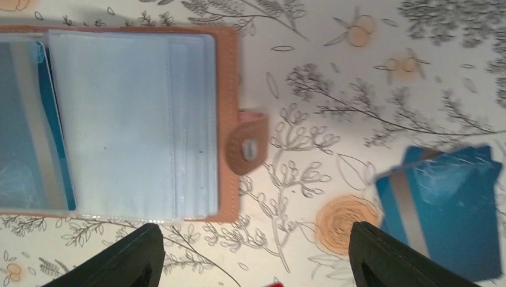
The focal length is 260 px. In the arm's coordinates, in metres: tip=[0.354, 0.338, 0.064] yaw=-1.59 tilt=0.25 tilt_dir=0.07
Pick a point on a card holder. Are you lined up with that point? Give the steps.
Card holder: pixel (237, 127)
Going straight down, the gripper lands at: (262, 187)
Offset right in the picture ≈ -0.013 m
Offset up in the picture ≈ 0.036 m
Picture right, in the arm's axes = (cos(yaw), sin(yaw)) = (cos(-1.59), sin(-1.59)) = (-0.019, -1.000)
Picture up, in the arm's axes = (-sin(yaw), cos(yaw)) = (1.000, -0.019)
Move = offset right × picture right + offset up × picture up = -0.013 × (-0.019, -1.000) + 0.036 × (1.000, -0.019) = (0.036, 0.012) m
New position = tip + move = (0.354, 0.338) + (0.036, 0.012) = (0.390, 0.350) m
Length of the move = √(0.036² + 0.012²) = 0.038 m
Lined up (within 0.02 m)? 0.038 ≥ 0.02, so no
